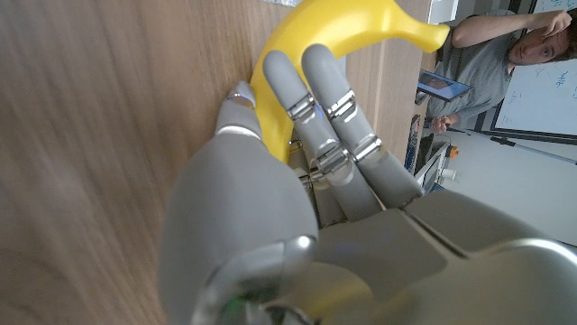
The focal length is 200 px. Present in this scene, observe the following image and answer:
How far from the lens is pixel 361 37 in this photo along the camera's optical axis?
0.12 meters

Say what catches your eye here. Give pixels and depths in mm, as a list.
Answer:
- banana (343, 22): 114 mm

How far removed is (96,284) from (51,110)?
89mm

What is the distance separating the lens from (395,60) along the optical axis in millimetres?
308

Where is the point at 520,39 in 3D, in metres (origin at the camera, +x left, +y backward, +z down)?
(-1.193, -1.032, -0.631)

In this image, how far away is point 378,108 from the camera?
0.31m

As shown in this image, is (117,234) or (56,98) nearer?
(56,98)

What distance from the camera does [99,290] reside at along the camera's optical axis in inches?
4.59

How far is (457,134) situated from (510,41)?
92.0 cm

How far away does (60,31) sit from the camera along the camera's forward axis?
0.09 m

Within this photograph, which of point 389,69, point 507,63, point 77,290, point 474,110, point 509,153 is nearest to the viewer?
point 77,290

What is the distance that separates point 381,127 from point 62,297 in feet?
1.24

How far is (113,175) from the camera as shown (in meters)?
0.11

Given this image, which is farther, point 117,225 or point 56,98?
point 117,225

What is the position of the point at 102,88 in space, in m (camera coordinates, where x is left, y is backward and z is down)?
(0.091, -0.097, -0.037)

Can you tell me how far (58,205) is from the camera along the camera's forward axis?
97mm

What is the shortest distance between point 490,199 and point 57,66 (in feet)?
8.60

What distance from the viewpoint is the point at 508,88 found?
52.73 inches
